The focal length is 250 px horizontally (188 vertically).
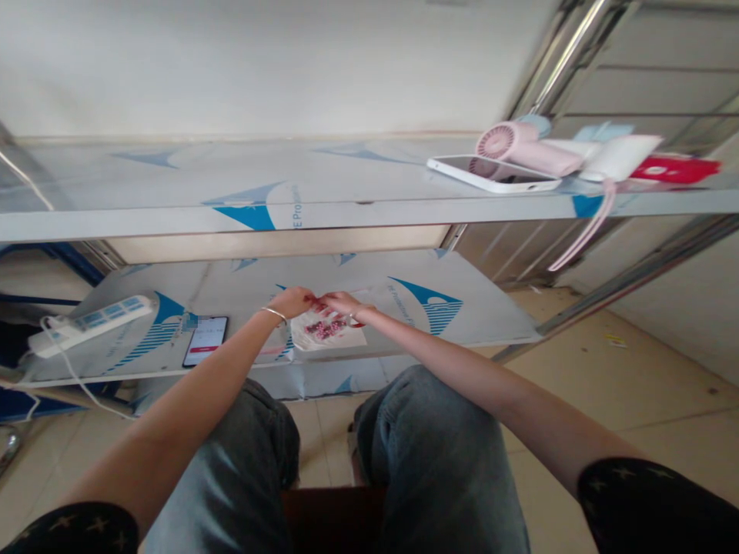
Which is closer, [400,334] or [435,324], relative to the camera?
[400,334]

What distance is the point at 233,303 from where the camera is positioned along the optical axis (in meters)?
0.606

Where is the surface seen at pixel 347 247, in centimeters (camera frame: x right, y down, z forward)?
(-8.3, -14.1, 89.5)

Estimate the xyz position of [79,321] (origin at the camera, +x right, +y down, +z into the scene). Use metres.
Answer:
(-0.684, 0.140, 0.457)

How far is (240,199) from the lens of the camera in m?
0.209

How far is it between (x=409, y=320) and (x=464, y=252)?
914 mm

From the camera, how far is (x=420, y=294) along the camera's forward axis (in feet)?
2.473

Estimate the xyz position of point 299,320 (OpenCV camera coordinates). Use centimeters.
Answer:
(-17.8, 14.9, 60.2)

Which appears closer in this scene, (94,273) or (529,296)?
(94,273)

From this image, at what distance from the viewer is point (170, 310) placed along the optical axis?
55.9 centimetres

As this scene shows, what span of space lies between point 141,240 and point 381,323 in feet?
2.694

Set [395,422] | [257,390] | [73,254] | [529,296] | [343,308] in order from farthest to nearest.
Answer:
[529,296], [73,254], [343,308], [395,422], [257,390]

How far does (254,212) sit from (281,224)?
29mm

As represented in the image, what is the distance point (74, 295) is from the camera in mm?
673

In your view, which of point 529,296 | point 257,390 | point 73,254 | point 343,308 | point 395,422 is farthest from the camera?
point 529,296

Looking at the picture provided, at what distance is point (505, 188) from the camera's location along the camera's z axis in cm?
28.2

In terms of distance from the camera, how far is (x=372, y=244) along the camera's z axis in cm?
92.3

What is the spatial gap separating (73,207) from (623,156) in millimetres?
888

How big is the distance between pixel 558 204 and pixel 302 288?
35.8 centimetres

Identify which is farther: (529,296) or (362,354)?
(529,296)

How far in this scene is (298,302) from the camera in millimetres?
402

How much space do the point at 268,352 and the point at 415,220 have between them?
47.9 cm

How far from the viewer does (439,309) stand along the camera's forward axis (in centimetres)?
70.9
